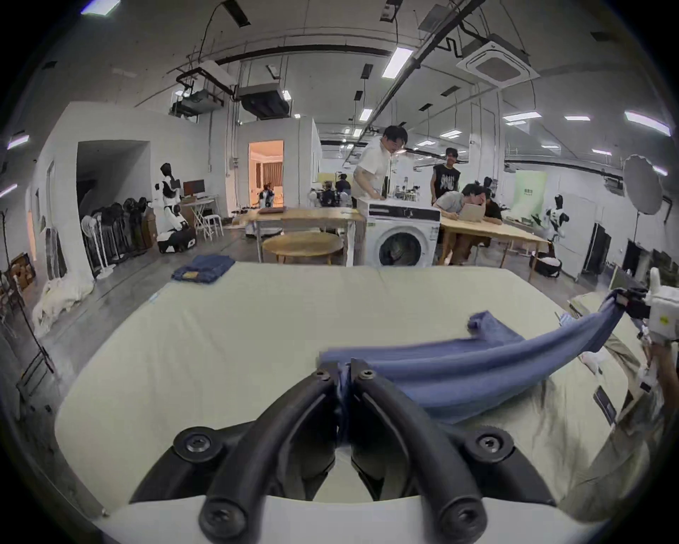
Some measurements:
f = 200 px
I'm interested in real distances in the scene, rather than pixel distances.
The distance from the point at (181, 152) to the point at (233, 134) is 1.76 meters.
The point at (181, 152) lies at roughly 3.41 meters from the camera.
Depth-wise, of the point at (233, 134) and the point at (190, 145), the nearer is the point at (190, 145).
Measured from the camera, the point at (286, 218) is 1.38 meters away.
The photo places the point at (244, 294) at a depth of 0.69 meters.
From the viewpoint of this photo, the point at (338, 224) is 1.54 meters away.
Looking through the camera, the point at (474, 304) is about 0.69 meters away.
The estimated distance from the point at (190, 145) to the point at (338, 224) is 5.36 meters.
